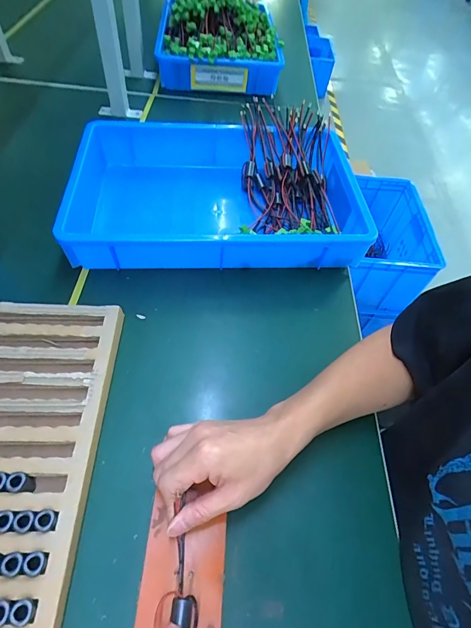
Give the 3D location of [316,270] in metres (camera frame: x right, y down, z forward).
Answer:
(0.121, -0.065, 0.543)

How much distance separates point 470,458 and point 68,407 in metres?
0.376

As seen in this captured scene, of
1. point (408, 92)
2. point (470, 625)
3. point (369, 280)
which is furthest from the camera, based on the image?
point (408, 92)

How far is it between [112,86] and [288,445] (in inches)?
27.74

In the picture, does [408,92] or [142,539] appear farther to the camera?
[408,92]

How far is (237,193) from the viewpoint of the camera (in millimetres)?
628

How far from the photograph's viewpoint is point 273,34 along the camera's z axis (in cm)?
71.2

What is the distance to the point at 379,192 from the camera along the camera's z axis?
3.650 ft

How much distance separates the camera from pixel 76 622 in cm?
30.4

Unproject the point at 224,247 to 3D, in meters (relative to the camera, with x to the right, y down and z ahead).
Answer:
(-0.015, -0.087, 0.481)

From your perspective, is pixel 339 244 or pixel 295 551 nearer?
pixel 295 551

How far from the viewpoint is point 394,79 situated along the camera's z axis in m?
1.810

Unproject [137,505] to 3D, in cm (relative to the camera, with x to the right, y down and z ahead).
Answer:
(-9.7, 18.9, 35.8)

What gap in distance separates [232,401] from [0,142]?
593 millimetres

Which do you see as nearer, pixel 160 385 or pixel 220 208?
pixel 160 385

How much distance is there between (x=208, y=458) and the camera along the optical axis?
31.0cm

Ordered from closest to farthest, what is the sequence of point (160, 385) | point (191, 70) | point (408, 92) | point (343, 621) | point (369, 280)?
1. point (343, 621)
2. point (160, 385)
3. point (191, 70)
4. point (369, 280)
5. point (408, 92)

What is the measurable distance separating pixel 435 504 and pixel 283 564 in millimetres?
146

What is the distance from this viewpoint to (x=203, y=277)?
525mm

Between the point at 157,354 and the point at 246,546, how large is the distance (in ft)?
0.754

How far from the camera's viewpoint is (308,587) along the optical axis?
0.329m

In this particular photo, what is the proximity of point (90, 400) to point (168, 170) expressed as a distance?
16.89 inches

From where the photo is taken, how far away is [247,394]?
0.442 m
